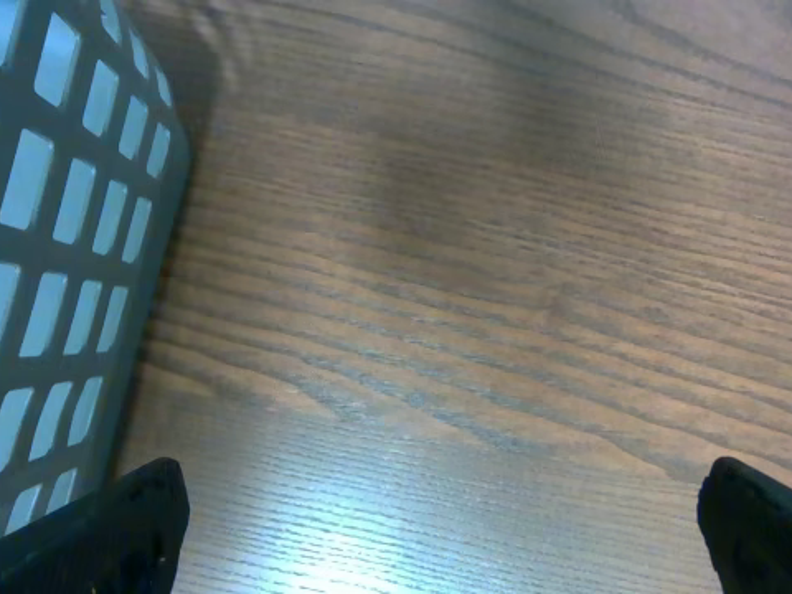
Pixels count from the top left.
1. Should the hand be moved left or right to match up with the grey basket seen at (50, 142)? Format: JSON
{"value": "left"}
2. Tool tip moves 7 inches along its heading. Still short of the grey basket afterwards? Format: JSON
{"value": false}
